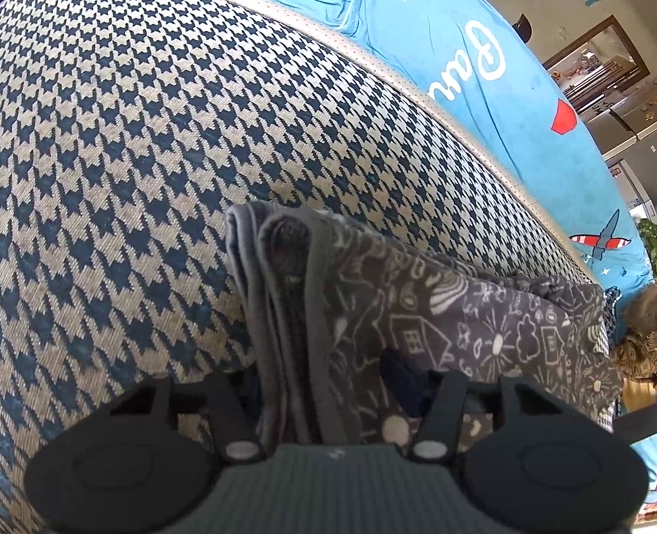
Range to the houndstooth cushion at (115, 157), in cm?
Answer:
15.4 cm.
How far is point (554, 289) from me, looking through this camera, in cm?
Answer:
26.4 cm.
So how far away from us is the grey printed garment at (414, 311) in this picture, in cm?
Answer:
18.7 cm.
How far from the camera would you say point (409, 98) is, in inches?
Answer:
13.6 in.
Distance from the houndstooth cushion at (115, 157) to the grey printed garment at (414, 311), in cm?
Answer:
20.7 cm.
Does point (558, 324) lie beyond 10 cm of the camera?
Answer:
Yes.
